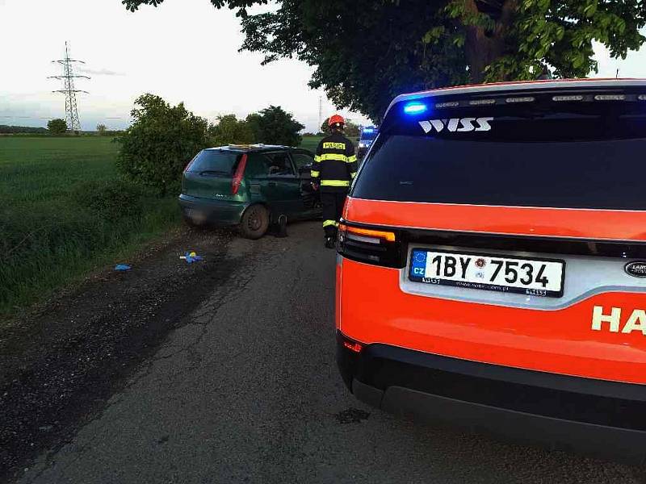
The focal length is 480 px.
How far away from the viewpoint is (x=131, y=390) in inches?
128

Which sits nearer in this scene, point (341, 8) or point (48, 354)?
point (48, 354)

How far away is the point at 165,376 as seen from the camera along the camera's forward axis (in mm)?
3459

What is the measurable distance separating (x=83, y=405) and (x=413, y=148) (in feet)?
8.51

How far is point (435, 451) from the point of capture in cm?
259

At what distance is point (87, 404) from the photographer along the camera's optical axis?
3088 mm

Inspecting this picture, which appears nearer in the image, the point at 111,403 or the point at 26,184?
the point at 111,403

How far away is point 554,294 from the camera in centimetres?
185

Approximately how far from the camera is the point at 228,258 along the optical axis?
7.04 metres

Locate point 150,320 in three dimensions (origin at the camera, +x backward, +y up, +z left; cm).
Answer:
(-454, -74, 163)

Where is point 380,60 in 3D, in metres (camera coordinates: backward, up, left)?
(-11.69, 4.43, -1.40)

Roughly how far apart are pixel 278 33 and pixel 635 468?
15.4 metres

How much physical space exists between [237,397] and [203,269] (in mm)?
3427

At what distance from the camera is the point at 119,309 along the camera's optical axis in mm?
4824

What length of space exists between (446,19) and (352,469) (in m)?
9.84

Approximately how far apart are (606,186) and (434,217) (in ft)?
2.11

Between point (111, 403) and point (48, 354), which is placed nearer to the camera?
point (111, 403)

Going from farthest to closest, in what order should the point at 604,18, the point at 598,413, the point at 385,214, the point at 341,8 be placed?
the point at 341,8
the point at 604,18
the point at 385,214
the point at 598,413

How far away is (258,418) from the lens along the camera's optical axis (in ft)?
9.53

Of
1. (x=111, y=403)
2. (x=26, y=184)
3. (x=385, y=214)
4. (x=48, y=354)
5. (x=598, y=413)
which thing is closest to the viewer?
(x=598, y=413)

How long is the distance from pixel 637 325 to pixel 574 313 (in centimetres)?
20

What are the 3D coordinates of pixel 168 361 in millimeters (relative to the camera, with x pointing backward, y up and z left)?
(-3695, -923, 1190)

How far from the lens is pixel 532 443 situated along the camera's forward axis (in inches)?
75.5
